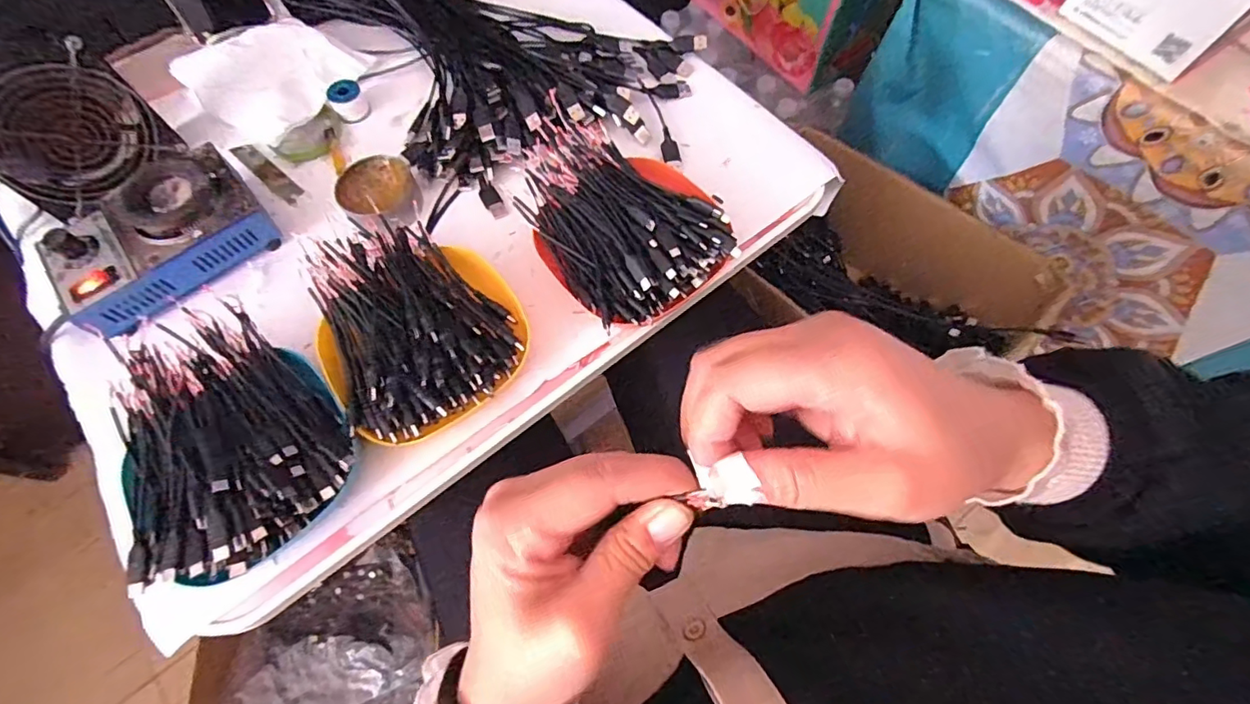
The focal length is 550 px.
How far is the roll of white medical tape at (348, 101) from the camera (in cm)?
51.6
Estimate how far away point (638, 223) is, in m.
0.403
